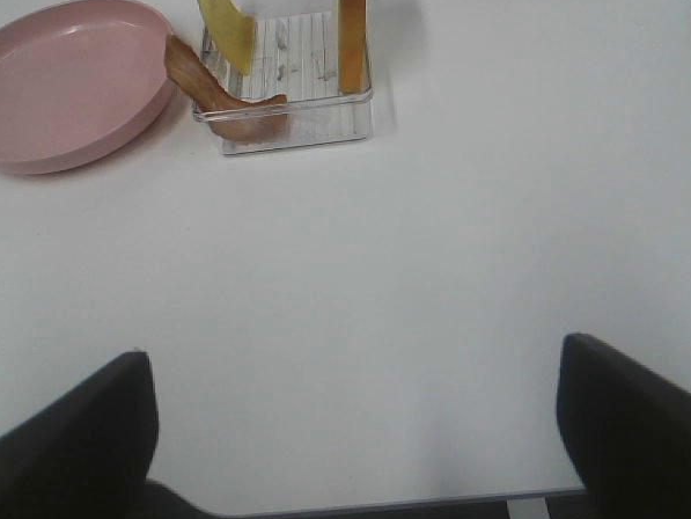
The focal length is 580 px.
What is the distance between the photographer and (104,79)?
1.672 feet

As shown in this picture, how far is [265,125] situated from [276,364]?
0.579ft

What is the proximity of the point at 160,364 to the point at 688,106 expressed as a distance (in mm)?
409

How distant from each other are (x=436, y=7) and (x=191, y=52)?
237mm

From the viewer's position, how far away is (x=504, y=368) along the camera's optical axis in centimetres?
33.5

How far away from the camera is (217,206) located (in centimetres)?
42.5

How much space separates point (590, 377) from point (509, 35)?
1.453 feet

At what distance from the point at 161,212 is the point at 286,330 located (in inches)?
5.59

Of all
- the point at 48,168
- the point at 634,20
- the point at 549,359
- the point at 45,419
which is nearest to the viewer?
the point at 45,419

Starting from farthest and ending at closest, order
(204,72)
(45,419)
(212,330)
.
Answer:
(204,72), (212,330), (45,419)

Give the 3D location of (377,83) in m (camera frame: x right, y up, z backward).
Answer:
(0.027, 0.146, -0.475)

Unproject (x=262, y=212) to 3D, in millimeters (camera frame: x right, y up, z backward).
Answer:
(-60, 34, -417)

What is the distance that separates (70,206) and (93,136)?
0.07 m

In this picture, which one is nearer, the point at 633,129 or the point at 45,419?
the point at 45,419

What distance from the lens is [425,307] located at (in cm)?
36.1

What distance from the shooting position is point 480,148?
423 millimetres

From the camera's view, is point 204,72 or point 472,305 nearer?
point 472,305

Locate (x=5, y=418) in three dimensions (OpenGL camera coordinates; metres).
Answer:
(-0.204, -0.095, -0.357)

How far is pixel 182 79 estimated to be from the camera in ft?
1.29

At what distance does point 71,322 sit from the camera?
387 mm

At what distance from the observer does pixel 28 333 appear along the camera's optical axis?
1.269 feet

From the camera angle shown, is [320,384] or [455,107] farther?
[455,107]

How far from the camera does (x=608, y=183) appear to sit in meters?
0.39
